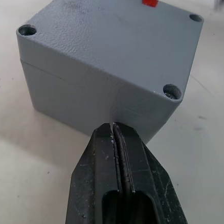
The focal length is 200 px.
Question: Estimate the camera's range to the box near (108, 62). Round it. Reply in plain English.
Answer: Around 0.08 meters.

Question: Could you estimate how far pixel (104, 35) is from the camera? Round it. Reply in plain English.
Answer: About 0.09 meters from the camera.

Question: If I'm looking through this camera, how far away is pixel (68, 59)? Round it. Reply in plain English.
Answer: It's roughly 0.08 meters from the lens.

